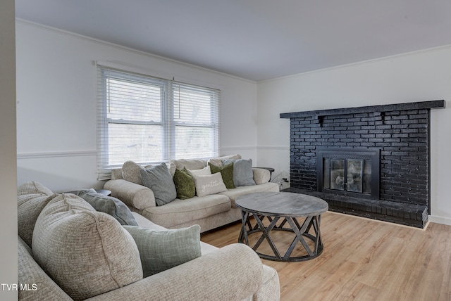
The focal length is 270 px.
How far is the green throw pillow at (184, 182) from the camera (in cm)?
327.1
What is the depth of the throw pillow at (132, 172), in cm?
319.1
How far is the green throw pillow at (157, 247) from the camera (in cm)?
113.1
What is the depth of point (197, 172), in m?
3.659
